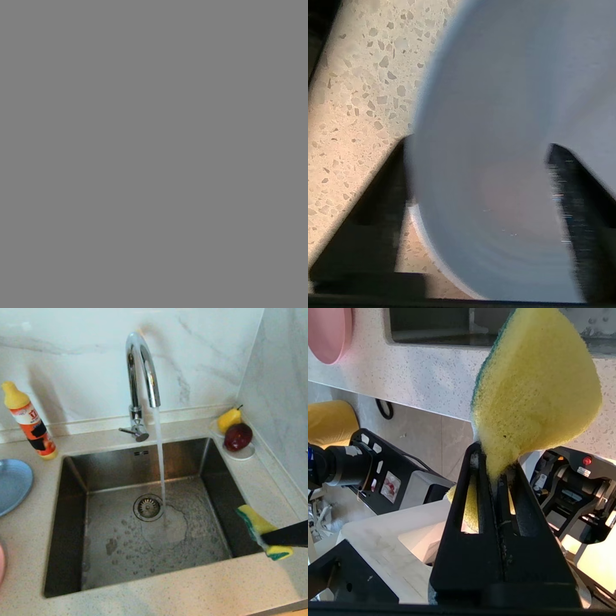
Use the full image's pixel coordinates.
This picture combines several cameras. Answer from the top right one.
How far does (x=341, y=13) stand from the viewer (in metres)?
0.111

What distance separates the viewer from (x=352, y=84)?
0.396 ft

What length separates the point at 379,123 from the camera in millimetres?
130

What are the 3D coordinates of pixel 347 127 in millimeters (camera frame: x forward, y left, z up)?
(127, 53, 12)

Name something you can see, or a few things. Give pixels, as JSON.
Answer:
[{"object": "light-blue plate", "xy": [568, 85]}]

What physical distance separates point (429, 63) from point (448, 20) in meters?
0.020

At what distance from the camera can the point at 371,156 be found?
13.4 cm

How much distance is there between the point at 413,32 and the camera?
0.119 m

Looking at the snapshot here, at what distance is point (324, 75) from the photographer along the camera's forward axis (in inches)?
4.60

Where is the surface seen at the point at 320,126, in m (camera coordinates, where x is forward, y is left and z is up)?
(0.125, 0.064, 0.012)

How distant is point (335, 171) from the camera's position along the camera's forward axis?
0.431 feet

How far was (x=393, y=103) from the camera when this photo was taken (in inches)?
5.03
